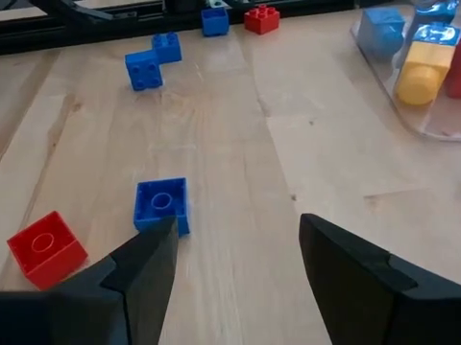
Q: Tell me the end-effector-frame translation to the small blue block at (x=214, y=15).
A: left: 6 millimetres, up: 106 millimetres, forward: 343 millimetres
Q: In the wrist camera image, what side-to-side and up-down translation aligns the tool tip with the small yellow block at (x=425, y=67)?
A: right: 165 millimetres, up: 49 millimetres
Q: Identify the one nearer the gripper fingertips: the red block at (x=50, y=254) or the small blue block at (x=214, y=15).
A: the red block
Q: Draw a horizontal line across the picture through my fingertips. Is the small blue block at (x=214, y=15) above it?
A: yes
